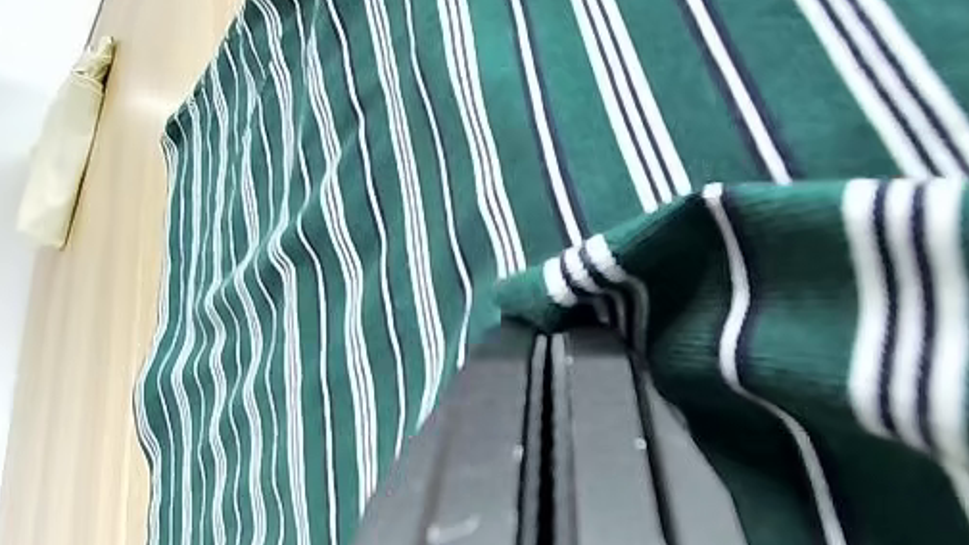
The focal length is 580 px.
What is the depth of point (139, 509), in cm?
30.0
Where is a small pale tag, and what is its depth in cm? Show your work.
Position in the image: (62, 144)
Edges: (37, 242), (88, 51)
Apparent size = sqrt((88 - 37)**2 + (242 - 51)**2) = 198 px
True size ~ 20.2 cm
Depth = focal length * true size / apparent size = 580 * 20.2 / 198 = 59.2 cm
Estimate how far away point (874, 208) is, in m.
0.061
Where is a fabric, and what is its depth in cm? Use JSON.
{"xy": [685, 240], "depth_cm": 7.4}
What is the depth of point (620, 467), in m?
0.057
